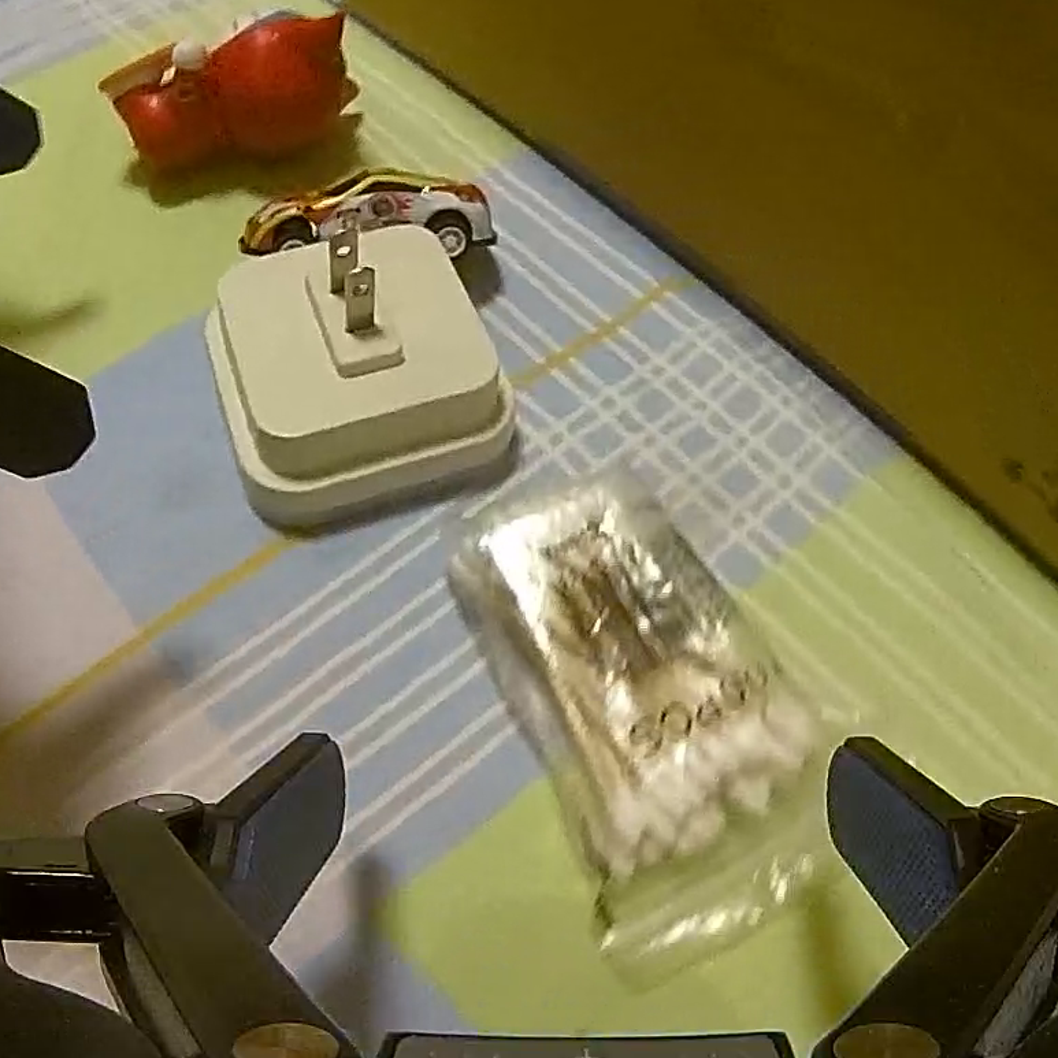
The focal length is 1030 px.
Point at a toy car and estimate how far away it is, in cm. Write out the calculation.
Location: (378, 195)
Opposite edges: (258, 210), (490, 216)
Span in the image = sqrt((490 - 258)^2 + (216 - 210)^2) = 232 px
Real span: about 5.8 cm
Distance = focal length * real span / span in the image = 1030 * 5.8 / 232 = 25.8 cm
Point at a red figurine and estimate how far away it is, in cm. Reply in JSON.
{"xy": [271, 89], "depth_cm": 25.6}
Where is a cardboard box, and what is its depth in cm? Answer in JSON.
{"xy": [1009, 89], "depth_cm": 17.2}
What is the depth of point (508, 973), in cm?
17.7
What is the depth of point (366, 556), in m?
0.221
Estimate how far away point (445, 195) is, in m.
0.246
